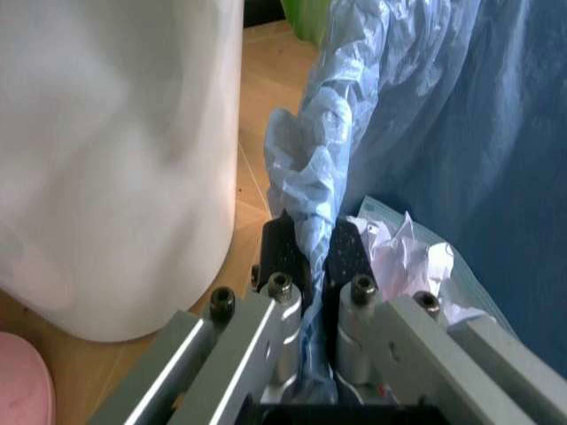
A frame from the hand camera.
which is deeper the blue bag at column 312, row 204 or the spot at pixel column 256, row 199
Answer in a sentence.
Of the two, the blue bag at column 312, row 204 and the spot at pixel column 256, row 199, the farther is the spot at pixel column 256, row 199.
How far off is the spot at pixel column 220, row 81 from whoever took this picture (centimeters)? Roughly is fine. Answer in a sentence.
The distance from the camera to the spot at pixel column 220, row 81 is 26 centimeters.
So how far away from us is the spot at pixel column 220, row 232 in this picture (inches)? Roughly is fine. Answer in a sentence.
From where the picture was taken, the spot at pixel column 220, row 232 is about 17 inches away.
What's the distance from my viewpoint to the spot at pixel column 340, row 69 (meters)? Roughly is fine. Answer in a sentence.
The spot at pixel column 340, row 69 has a depth from the camera of 0.12 meters.
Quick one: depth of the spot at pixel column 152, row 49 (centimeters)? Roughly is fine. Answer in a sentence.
The z-distance from the camera to the spot at pixel column 152, row 49 is 19 centimeters.
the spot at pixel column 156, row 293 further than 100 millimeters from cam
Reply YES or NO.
YES
